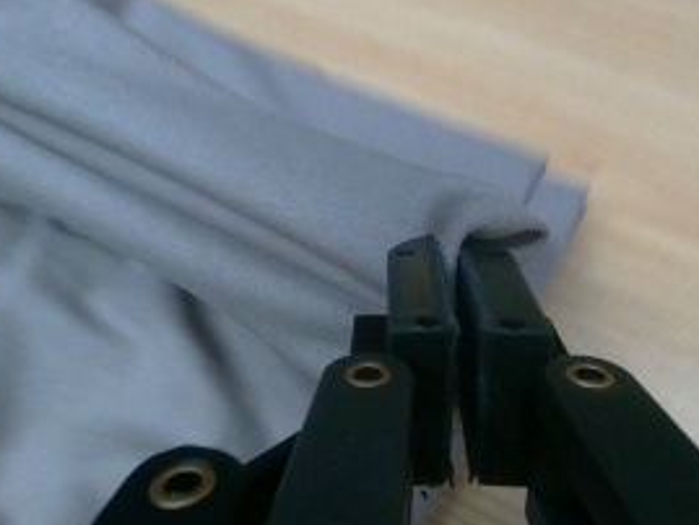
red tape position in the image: Not visible.
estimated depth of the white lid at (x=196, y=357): Not visible.
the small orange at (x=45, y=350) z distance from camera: Can't see any small orange.
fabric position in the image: (x=489, y=217)
